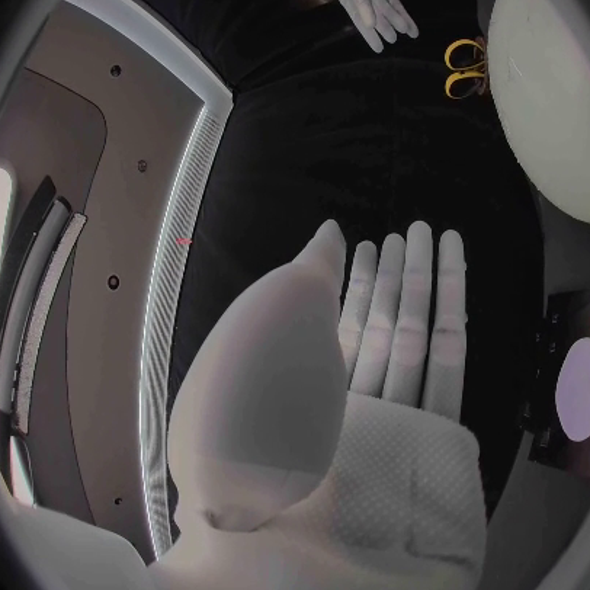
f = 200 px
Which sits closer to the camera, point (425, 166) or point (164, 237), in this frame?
point (425, 166)

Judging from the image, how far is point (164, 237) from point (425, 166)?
1429 millimeters

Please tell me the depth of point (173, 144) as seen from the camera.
1031 millimeters

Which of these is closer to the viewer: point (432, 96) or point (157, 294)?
point (432, 96)

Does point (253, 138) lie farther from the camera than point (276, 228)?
yes

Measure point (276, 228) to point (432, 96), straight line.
770 millimeters

